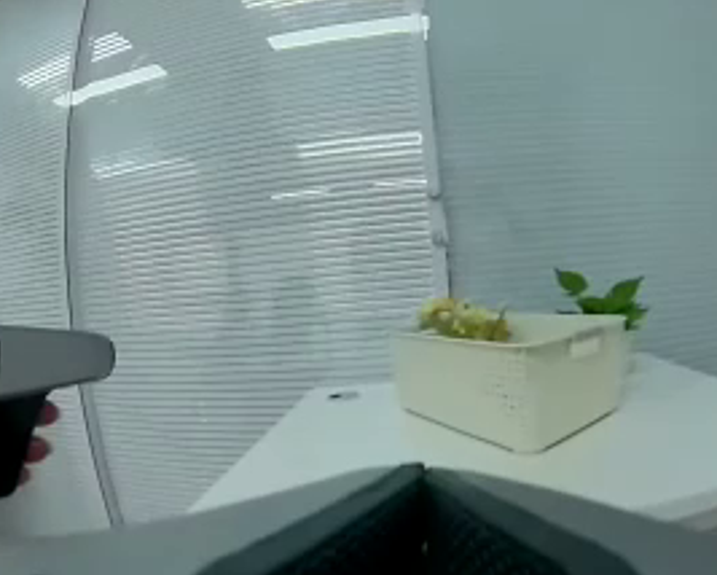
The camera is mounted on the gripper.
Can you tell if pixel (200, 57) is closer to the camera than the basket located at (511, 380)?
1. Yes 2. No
2.
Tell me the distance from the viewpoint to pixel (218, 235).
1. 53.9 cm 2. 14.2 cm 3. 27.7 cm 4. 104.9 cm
4.
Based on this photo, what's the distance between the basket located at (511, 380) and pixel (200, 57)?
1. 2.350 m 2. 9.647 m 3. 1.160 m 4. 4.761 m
3.
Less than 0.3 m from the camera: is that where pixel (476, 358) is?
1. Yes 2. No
2.
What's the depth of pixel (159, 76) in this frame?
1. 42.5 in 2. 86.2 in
1.
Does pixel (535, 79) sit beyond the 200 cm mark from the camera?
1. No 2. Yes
1.
